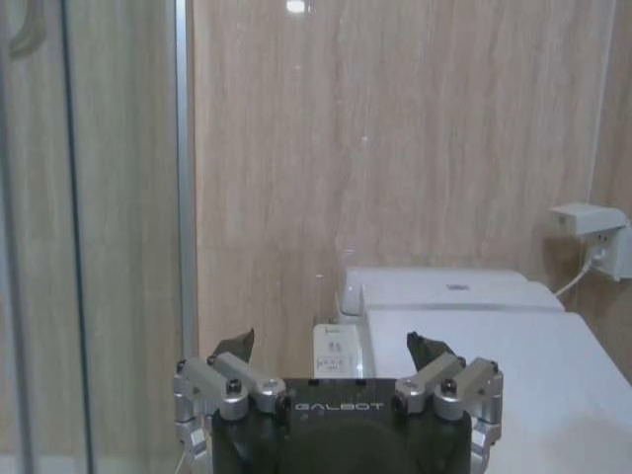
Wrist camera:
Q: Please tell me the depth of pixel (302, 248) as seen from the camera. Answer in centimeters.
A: I'd estimate 84.7 cm.
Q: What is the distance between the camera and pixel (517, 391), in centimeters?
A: It's about 44.9 cm away.
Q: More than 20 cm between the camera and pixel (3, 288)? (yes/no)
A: Yes.
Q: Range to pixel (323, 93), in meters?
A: 0.803 m.
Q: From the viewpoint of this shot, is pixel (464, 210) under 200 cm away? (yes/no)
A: Yes.
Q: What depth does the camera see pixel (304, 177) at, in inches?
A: I'd say 32.5 in.
